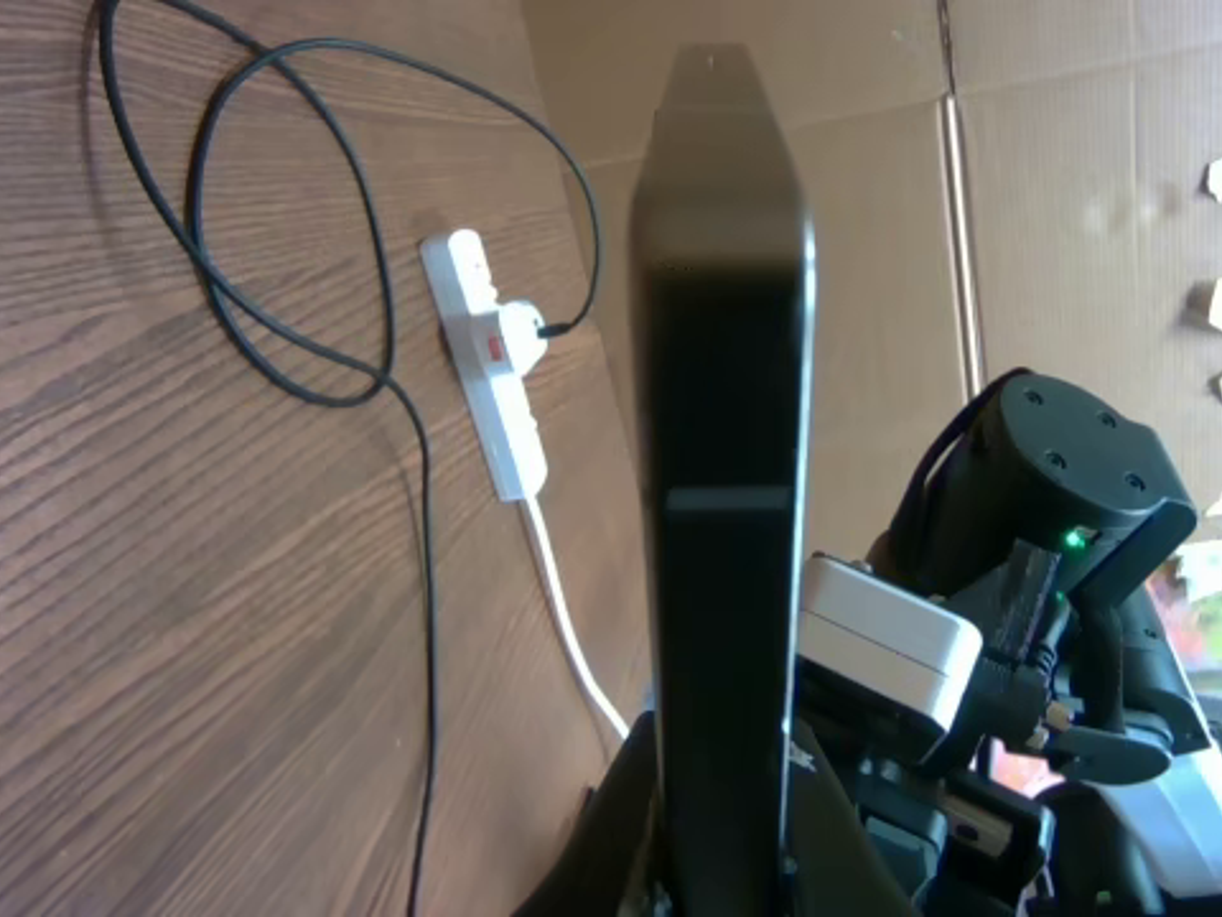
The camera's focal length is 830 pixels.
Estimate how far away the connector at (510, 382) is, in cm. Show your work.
Physical size ≈ 20.4 cm
Endpoints: (464, 230), (542, 484)
Size in the image = √((542 - 464)² + (484 - 230)²) = 266 px
Distance = focal length · physical size / size in the image = 830 · 20.4 / 266 = 63.7 cm
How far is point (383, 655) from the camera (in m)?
0.468
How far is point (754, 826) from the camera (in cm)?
6.9
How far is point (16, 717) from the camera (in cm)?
26.5
